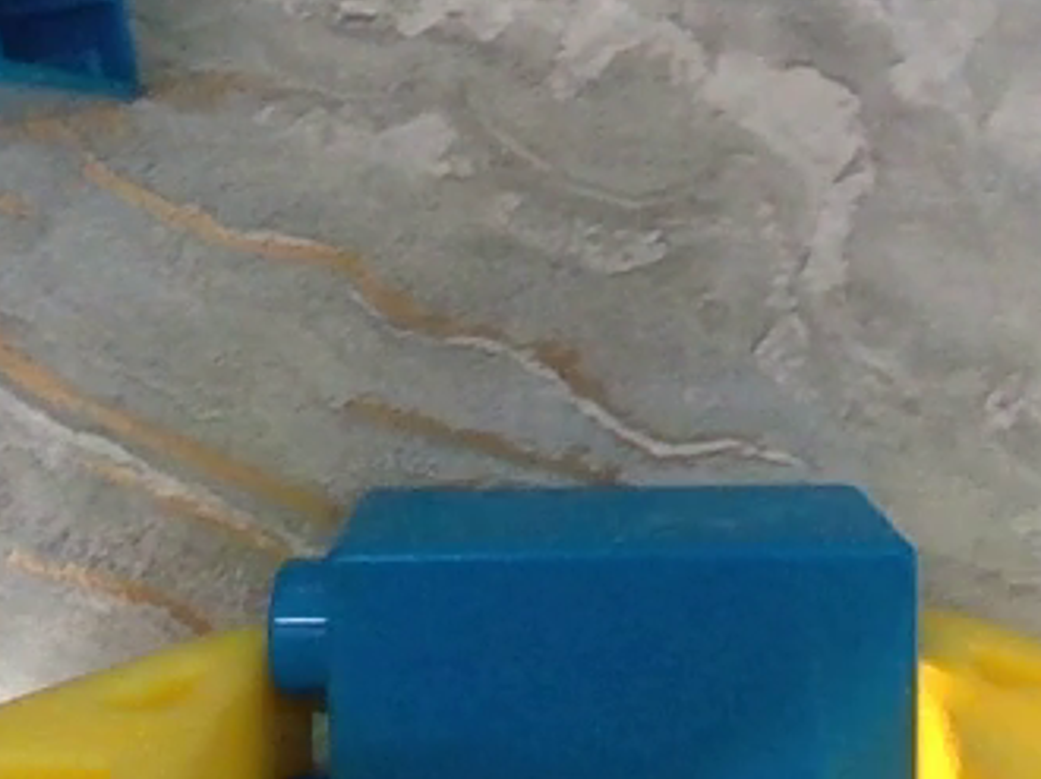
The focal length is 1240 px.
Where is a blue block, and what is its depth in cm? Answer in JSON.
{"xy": [623, 711], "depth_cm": 7.6}
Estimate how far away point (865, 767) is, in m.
0.077
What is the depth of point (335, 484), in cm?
9.4
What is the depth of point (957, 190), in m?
0.094
